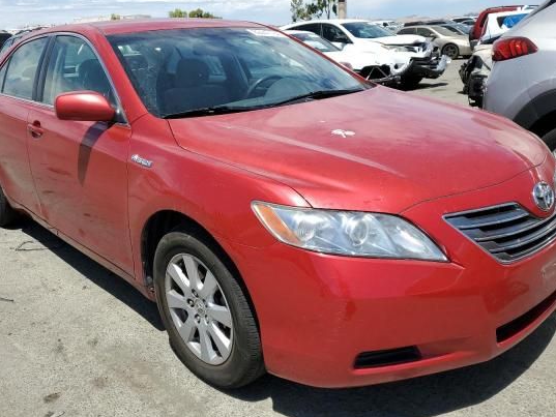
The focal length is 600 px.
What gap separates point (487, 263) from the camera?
6.96ft

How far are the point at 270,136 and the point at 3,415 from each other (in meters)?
1.66

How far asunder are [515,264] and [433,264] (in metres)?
0.36

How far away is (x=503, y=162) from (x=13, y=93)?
3346 millimetres

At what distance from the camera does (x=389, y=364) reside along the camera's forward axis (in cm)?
216

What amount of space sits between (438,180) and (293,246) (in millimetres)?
605

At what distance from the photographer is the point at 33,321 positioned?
3.38 metres

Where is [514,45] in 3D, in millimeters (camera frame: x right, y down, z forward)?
(1718, -1191, 4349)

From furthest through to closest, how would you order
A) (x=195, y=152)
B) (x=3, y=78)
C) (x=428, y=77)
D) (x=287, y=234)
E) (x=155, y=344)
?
(x=428, y=77)
(x=3, y=78)
(x=155, y=344)
(x=195, y=152)
(x=287, y=234)

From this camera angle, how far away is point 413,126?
2752 millimetres

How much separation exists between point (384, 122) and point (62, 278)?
94.3 inches

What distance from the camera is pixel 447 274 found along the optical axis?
2.06 m

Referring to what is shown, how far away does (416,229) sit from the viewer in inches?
81.8

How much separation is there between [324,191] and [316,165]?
0.60ft

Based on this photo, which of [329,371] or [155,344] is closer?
[329,371]

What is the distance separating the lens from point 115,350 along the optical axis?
9.91 feet

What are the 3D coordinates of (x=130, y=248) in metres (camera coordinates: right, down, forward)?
(-0.72, 0.20, 2.91)

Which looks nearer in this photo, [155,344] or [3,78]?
[155,344]

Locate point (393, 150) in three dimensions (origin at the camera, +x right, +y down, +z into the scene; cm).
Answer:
(47, -24, 242)

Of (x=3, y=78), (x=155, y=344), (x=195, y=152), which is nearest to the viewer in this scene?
(x=195, y=152)

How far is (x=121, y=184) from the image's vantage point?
2.84 metres

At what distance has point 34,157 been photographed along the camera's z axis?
369cm

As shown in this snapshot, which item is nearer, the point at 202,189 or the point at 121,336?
the point at 202,189
